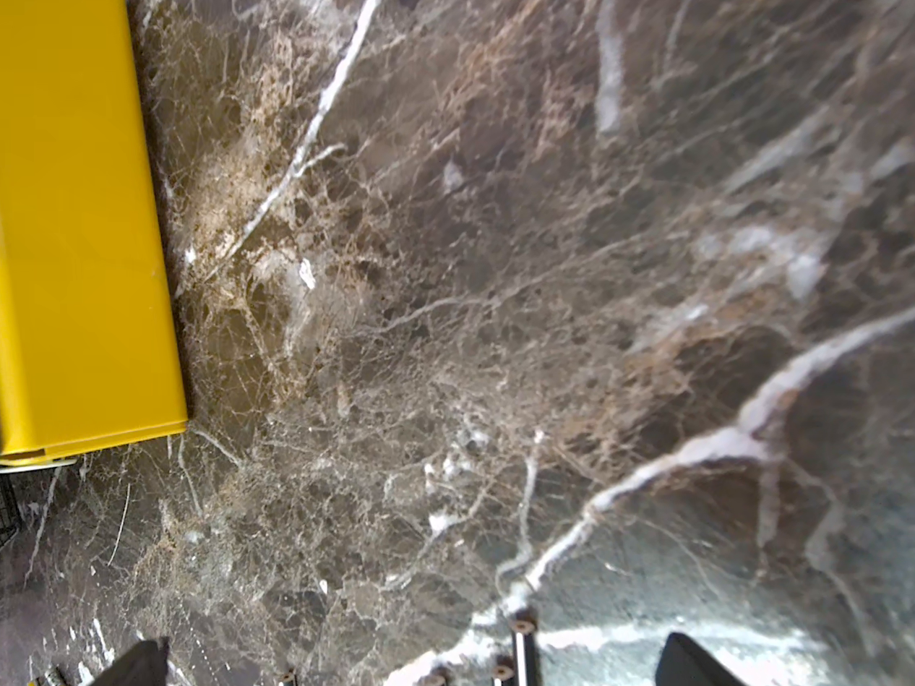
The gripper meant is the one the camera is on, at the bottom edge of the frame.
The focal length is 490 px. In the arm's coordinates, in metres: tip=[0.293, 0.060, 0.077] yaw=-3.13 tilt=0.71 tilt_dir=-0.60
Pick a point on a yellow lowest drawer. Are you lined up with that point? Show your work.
Yellow lowest drawer: pixel (33, 15)
Spot straight below the gripper: (531, 552)
Error right in the image ~ -0.188 m
Error up in the image ~ 0.182 m
Image right, in the arm's axes = (cos(yaw), sin(yaw)) = (cos(-3.13), sin(-3.13)) = (-1.000, -0.012)
Image up, in the arm's axes = (-sin(yaw), cos(yaw)) = (0.012, -1.000)
Move = error right * image right + error up * image up = -0.188 * (-1.000, -0.012) + 0.182 * (0.012, -1.000) = (0.190, -0.180) m
Goal = tip + move = (0.293, 0.060) + (0.190, -0.180) = (0.483, -0.120) m
Distance to move = sqrt(0.190**2 + (-0.180)**2) = 0.262 m
Lined up (within 0.02 m)? 0.262 >= 0.02, so no
